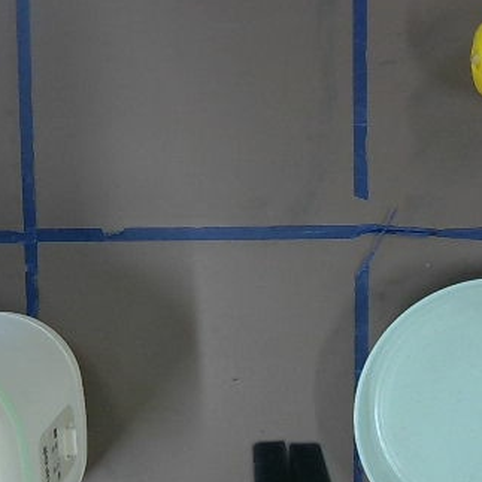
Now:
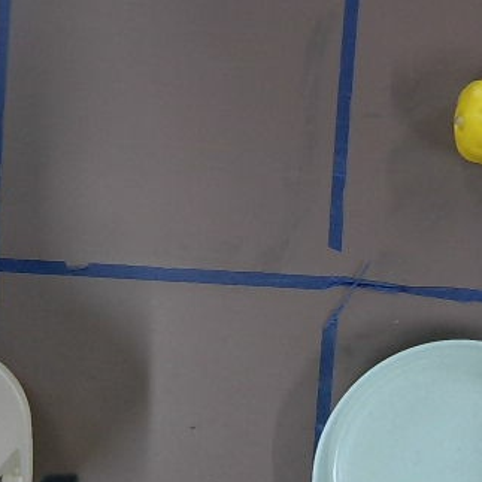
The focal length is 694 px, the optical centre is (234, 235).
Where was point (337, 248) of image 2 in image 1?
[364, 196]
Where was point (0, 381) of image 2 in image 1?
[49, 343]
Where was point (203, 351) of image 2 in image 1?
[240, 306]
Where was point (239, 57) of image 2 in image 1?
[254, 16]
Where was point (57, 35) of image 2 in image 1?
[77, 10]
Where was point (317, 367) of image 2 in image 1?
[351, 315]
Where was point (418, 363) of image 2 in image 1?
[451, 303]
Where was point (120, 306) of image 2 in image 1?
[157, 268]
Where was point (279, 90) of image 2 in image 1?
[296, 45]
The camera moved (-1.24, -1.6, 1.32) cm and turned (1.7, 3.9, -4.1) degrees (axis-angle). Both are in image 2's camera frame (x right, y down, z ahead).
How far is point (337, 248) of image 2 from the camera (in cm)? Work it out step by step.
In image 1: (364, 196)
Lens distortion: small
Corrected for the turn = (364, 196) rotated by (-1.7, -3.9, 4.1) degrees = (317, 225)
Parallax in y = 225 - 248 = -23 px
Pixels from centre = 225 - 235 = -10 px
Depth = (focal length * move down - pixels from centre * move ahead) / parallax = (694 * (-1.6) - (-10) * 1.32) / (-23) = (-1110.4 - (-13.2)) / (-23) = -1097.2 / (-23) = 47.7 cm
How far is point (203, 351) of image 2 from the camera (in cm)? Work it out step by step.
In image 1: (240, 306)
Lens distortion: small
Corrected for the turn = (240, 306) rotated by (-1.7, -3.9, 4.1) degrees = (187, 326)
Parallax in y = 326 - 351 = -25 px
Pixels from centre = 326 - 235 = 91 px
Depth = (focal length * move down - pixels from centre * move ahead) / parallax = (694 * (-1.6) - 91 * 1.32) / (-25) = (-1110.4 - 120.12) / (-25) = -1230.52 / (-25) = 49.2 cm
